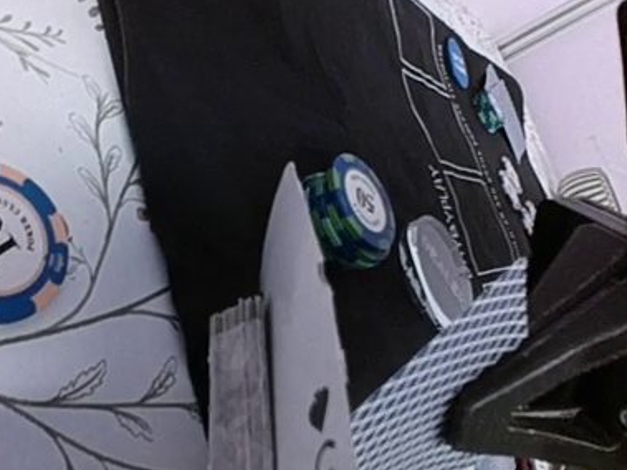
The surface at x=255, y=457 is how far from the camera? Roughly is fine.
The surface at x=255, y=457 sits about 3 in away.
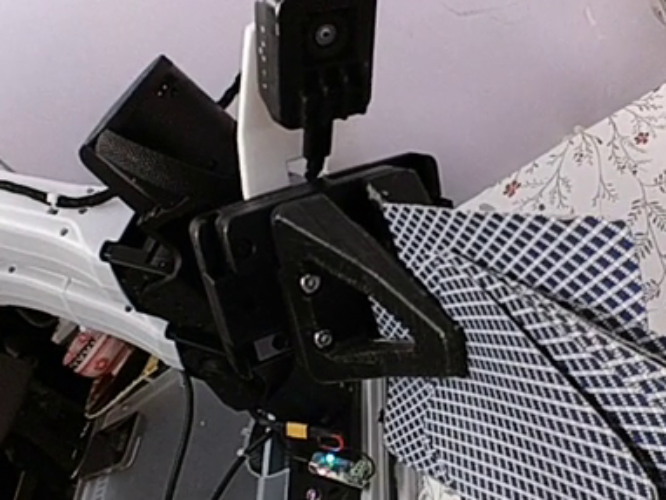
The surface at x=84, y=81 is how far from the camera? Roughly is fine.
The surface at x=84, y=81 sits about 21 in away.
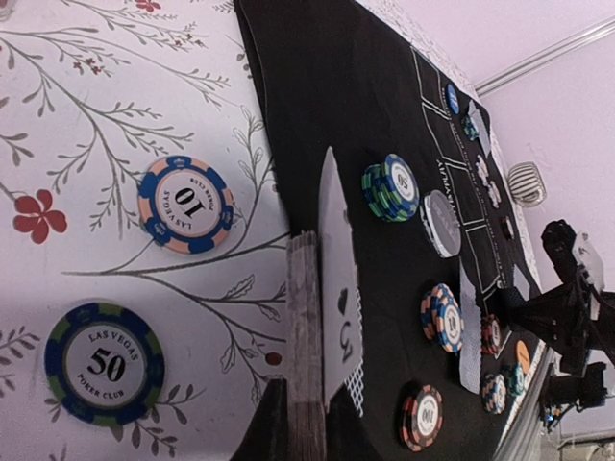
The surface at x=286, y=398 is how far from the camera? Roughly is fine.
The surface at x=286, y=398 sits about 3 in away.
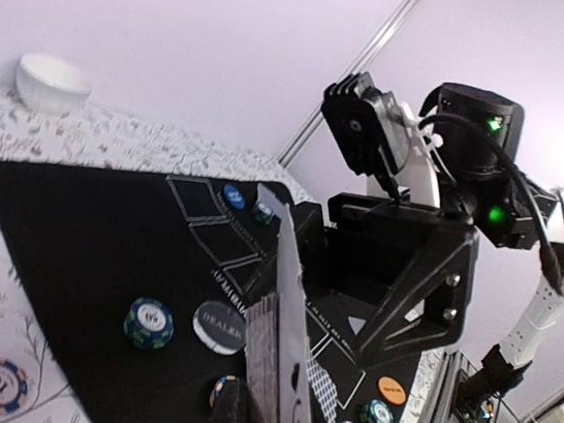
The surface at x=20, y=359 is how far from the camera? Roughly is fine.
The surface at x=20, y=359 sits about 7 in away.
